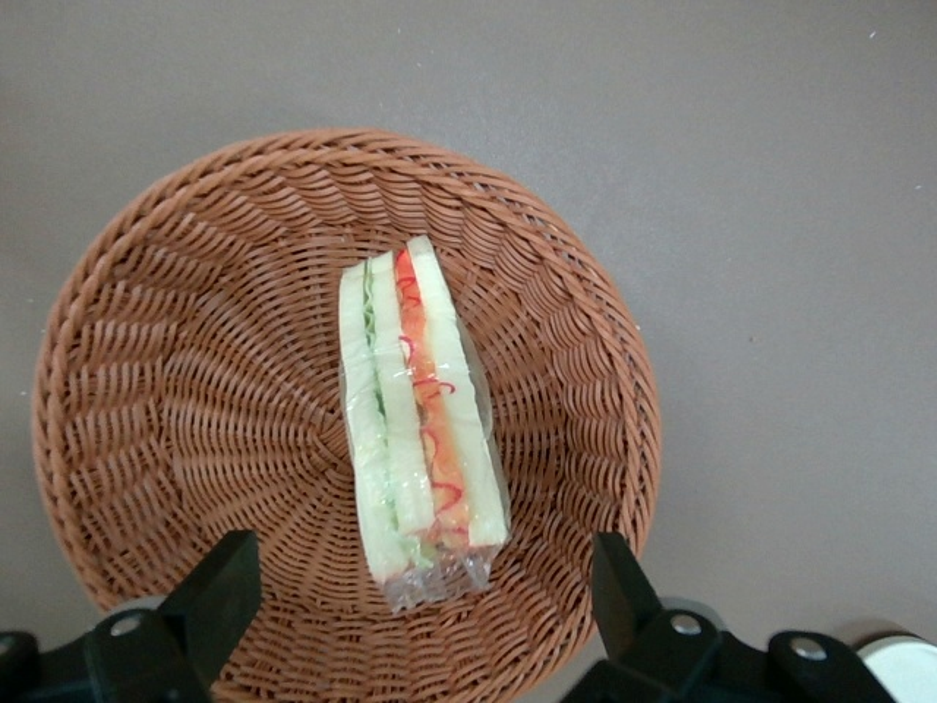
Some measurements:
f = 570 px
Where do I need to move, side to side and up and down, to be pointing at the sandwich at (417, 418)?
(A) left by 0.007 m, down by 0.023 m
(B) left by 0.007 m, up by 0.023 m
B
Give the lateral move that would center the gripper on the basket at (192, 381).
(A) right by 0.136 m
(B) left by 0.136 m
B
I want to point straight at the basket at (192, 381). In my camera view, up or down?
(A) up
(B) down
A
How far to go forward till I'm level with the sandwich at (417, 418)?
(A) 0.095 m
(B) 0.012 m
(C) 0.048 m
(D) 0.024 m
C
